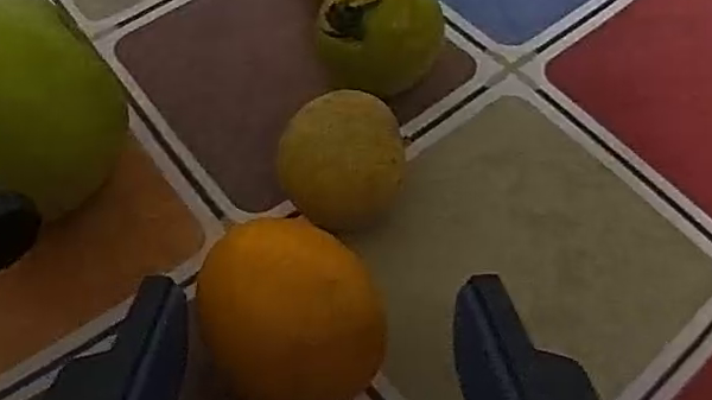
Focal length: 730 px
A grasp on the yellow-green fruit @ (339, 156) requires a jaw opening of about 24 mm.
